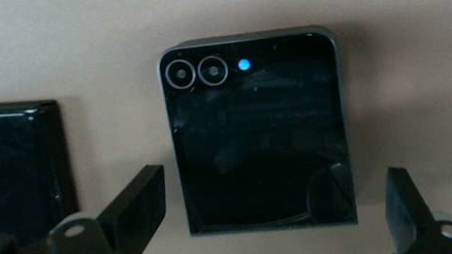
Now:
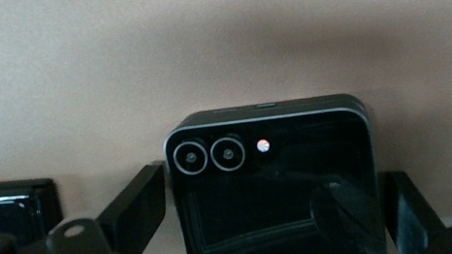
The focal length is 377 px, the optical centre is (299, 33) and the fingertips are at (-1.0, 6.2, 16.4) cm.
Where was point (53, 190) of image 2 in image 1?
[57, 110]
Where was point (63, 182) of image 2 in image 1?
[66, 103]
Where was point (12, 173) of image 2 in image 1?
[20, 94]
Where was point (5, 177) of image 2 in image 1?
[14, 98]
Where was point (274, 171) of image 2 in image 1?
[253, 87]
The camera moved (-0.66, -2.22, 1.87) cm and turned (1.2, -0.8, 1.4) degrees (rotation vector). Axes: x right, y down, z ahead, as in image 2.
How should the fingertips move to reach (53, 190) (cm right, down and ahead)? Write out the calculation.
Match in image 1: (57, 110)
Lens distortion: small
Corrected for the turn = (57, 110) rotated by (-1.2, 0.8, -1.4) degrees = (65, 123)
Shift in y = 123 - 190 = -67 px
Pixels from centre = 123 - 33 = 90 px
Depth = (focal length · move down - pixels from centre · move ahead) / shift = (377 · (-2.22) - 90 · 1.87) / (-67) = (-836.94 - 168.3) / (-67) = -1005.24 / (-67) = 15.0 cm
Right of the camera = (x - centre x) · depth / focal length = (53 - 299) · 15.0 / 377 = -9.8 cm
Down from the camera = (y - centre y) · depth / focal length = (190 - 33) · 15.0 / 377 = 6.2 cm
Offset = (right, down, depth) - fingertips = (-9.8, 6.2, 15.0) - (-1.0, 6.2, 16.4) = (-8.8, 0.0, -1.4) cm
Would closing now pinch that exact spot? no
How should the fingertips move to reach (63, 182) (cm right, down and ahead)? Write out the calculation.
Match in image 1: (66, 103)
Lens distortion: small
Corrected for the turn = (66, 103) rotated by (-1.2, 0.8, -1.4) degrees = (74, 116)
Shift in y = 116 - 182 = -66 px
Pixels from centre = 116 - 33 = 83 px
Depth = (focal length · move down - pixels from centre · move ahead) / shift = (377 · (-2.22) - 83 · 1.87) / (-66) = (-836.94 - 155.21) / (-66) = -992.15 / (-66) = 15.0 cm
Right of the camera = (x - centre x) · depth / focal length = (63 - 299) · 15.0 / 377 = -9.4 cm
Down from the camera = (y - centre y) · depth / focal length = (182 - 33) · 15.0 / 377 = 5.9 cm
Offset = (right, down, depth) - fingertips = (-9.4, 5.9, 15.0) - (-1.0, 6.2, 16.4) = (-8.4, -0.3, -1.4) cm
Would closing now pinch that exact spot? no
